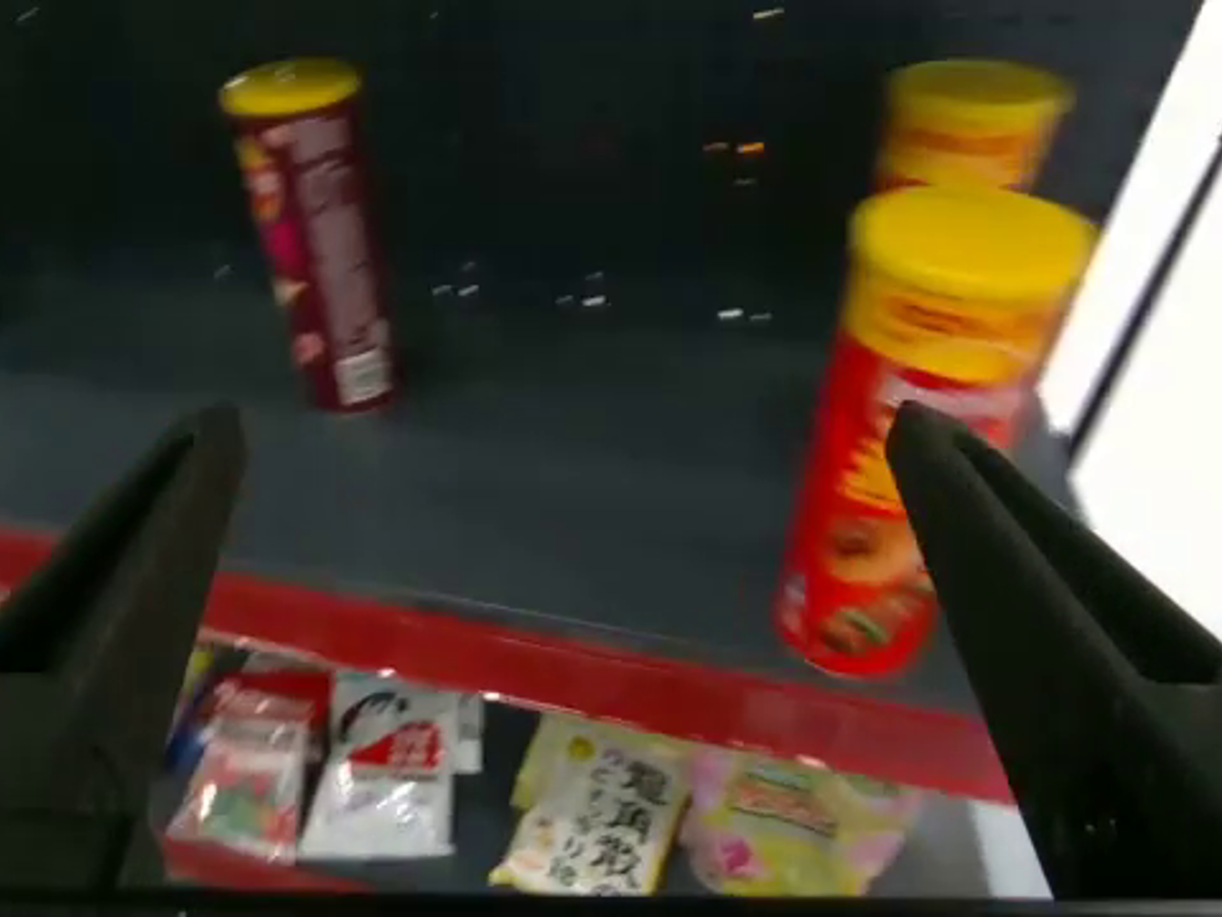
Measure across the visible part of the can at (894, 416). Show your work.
Actual size ≈ 20.1 cm
Edge pixels: (796, 649), (991, 189)
Size in pixels = sqrt((991 - 796)^2 + (649 - 189)^2) = 500 px
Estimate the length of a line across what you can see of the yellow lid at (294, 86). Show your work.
Actual size ≈ 7.2 cm
Edge pixels: (219, 99), (357, 76)
Size in pixels = sqrt((357 - 219)^2 + (99 - 76)^2) = 140 px
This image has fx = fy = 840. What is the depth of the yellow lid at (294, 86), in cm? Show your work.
Distance from the camera = focal length * actual size / size in pixels = 840 * 7.2 / 140 = 43.2 cm
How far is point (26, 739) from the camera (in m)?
0.071
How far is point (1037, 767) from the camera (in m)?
0.092
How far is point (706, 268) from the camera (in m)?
0.591
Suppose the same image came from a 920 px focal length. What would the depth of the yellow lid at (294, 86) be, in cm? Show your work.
Distance from the camera = focal length * actual size / size in pixels = 920 * 7.2 / 140 = 47.3 cm
